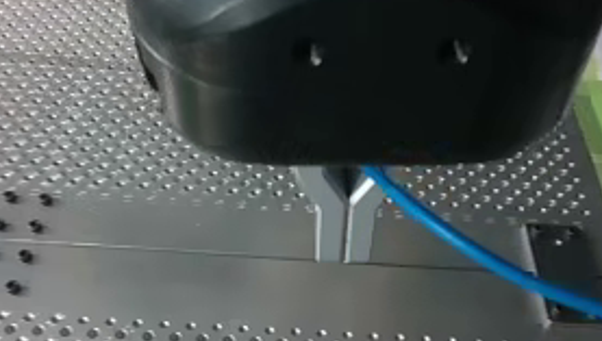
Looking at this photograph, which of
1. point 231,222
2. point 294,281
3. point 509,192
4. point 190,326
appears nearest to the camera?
point 190,326

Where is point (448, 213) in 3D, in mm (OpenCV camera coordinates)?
(132, 39, 590)

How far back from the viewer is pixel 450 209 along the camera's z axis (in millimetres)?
593

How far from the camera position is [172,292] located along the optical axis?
513 millimetres

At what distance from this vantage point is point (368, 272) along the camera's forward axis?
0.539 metres

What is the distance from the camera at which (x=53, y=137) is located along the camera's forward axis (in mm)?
619

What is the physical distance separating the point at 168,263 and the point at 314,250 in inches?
4.75

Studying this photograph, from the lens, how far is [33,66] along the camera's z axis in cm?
68.8

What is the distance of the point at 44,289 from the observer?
505 mm

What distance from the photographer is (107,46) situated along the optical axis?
72.0 cm

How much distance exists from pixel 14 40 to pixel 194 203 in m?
0.304

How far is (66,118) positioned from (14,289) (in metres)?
0.198

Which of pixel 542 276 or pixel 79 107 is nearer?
pixel 542 276

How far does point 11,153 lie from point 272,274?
0.270 m

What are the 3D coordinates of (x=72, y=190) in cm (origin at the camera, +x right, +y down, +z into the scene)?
(-20.0, 1.7, 57.7)

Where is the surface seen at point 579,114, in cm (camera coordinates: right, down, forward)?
(28.9, -5.8, 69.6)

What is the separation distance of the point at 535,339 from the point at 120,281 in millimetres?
327

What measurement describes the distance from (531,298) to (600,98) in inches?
11.34

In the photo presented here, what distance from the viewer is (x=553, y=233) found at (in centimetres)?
57.6

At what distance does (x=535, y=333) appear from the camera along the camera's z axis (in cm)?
51.1

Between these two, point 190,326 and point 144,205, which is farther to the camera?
point 144,205

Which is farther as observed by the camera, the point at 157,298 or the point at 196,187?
the point at 196,187

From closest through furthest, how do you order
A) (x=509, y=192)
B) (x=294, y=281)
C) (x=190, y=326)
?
(x=190, y=326) → (x=294, y=281) → (x=509, y=192)
